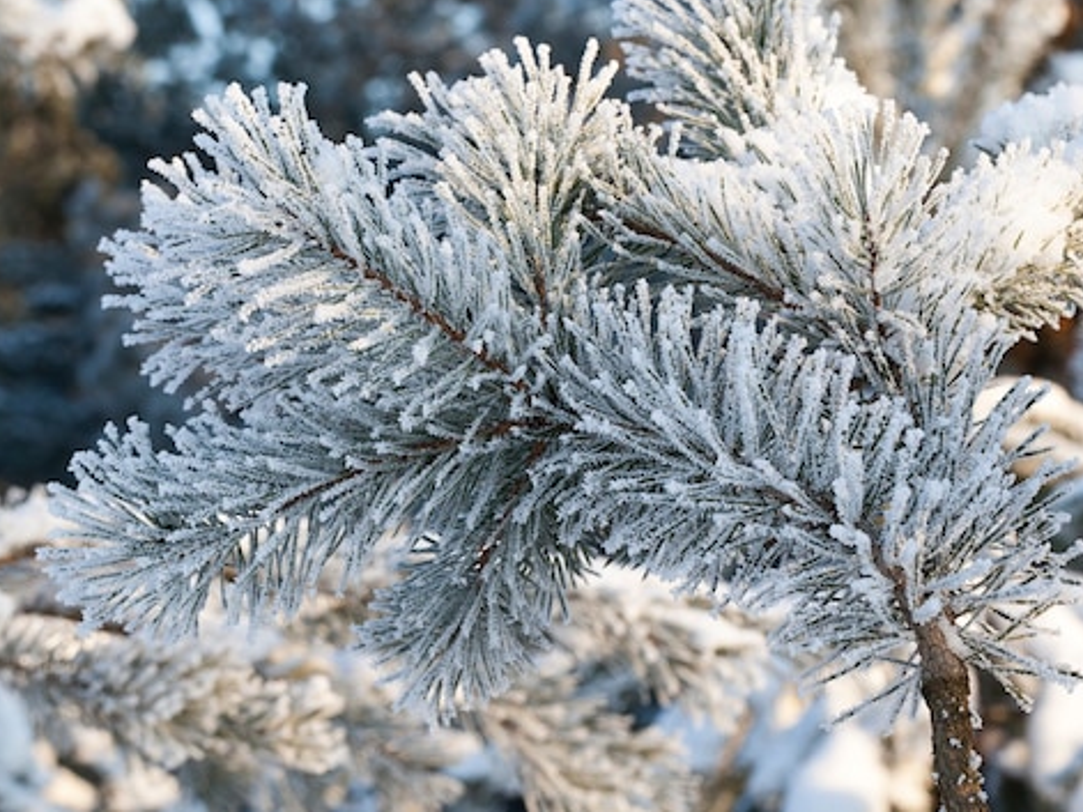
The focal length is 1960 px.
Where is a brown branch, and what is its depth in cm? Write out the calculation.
Location: (424, 313)
Endpoints: (329, 247), (525, 387)
Size in the image = √((525 - 329)² + (387 - 247)²) = 241 px
True size ≈ 9.0 cm
Distance = focal length · true size / size in the image = 1960 · 9.0 / 241 = 73.2 cm
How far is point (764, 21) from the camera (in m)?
0.86
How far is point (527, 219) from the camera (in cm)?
75.5
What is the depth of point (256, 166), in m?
0.71
